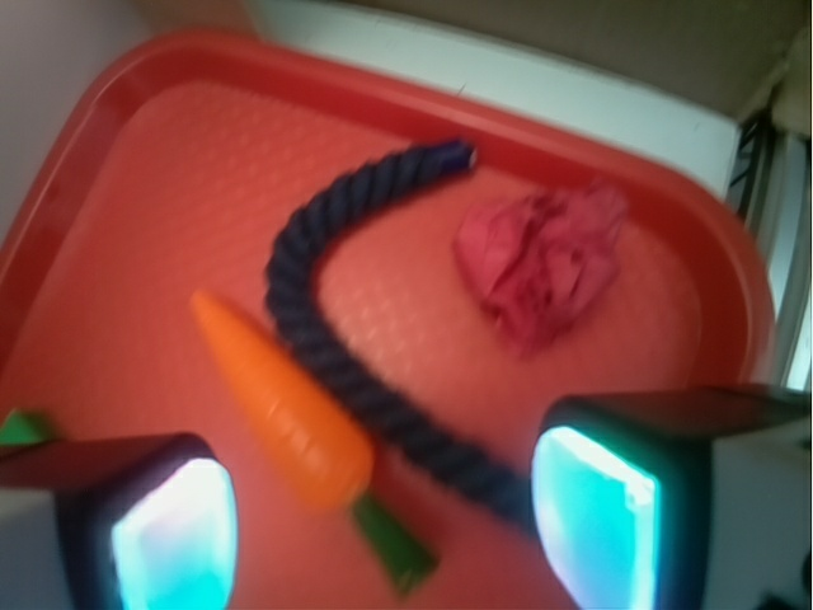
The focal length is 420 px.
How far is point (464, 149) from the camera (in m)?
0.153
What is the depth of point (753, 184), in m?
0.150
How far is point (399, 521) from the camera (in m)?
0.126
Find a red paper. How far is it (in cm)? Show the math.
Position in the image: (540, 261)
Endpoints: (480, 304), (612, 188)
Span in pixels = √((612 − 480)² + (304 − 188)²) = 176 px
Physical span ≈ 5.0 cm
Distance = focal length × physical span / span in pixels = 420 × 5.0 / 176 = 11.9 cm
